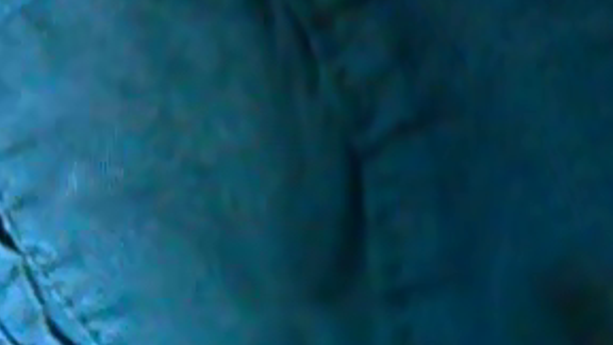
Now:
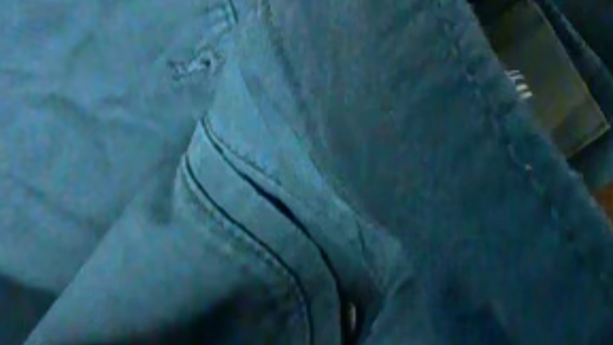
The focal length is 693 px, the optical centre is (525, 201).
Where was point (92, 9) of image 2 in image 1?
out of view
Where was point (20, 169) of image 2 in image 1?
out of view
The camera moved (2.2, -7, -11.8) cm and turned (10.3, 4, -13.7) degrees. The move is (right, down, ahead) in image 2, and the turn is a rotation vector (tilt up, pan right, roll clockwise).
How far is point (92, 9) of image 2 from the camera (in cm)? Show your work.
Match in image 1: out of view, so can't triangulate
Estimated depth ≈ 20.9 cm
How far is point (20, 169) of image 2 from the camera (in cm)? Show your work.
Match in image 1: out of view, so can't triangulate
Estimated depth ≈ 22.4 cm
